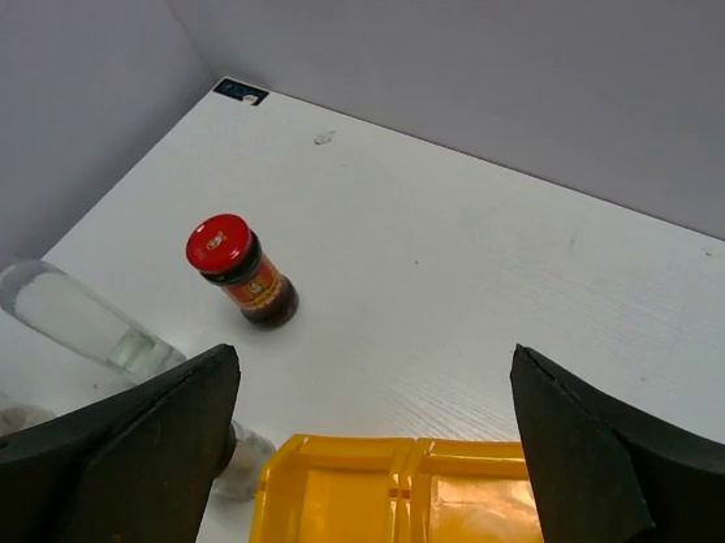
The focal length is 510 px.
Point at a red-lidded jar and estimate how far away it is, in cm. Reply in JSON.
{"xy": [223, 249], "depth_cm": 48.5}
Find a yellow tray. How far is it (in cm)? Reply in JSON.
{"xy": [365, 520], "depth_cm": 46.2}
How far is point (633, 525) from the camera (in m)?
0.074
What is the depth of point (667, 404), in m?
0.457
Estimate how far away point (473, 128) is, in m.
0.613
